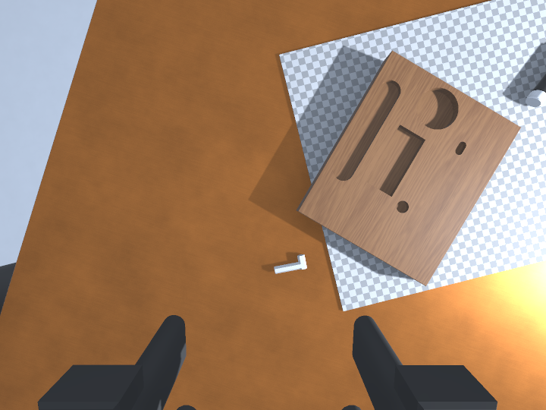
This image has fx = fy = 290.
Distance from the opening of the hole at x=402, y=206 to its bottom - 0.5 centimetres
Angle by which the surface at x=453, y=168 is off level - 0°
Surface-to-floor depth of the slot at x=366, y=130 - 0.6 centimetres
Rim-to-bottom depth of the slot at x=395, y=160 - 0.7 centimetres
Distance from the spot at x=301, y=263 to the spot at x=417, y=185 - 16.1 centimetres
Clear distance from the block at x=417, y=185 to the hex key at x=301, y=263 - 4.1 centimetres
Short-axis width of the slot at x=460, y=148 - 0.9 centimetres
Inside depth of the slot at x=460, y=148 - 0.5 centimetres
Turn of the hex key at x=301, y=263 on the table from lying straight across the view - 11°
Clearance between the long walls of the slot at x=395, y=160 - 3.4 centimetres
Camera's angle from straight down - 1°
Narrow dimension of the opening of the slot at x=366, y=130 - 2.4 centimetres
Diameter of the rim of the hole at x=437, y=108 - 4.7 centimetres
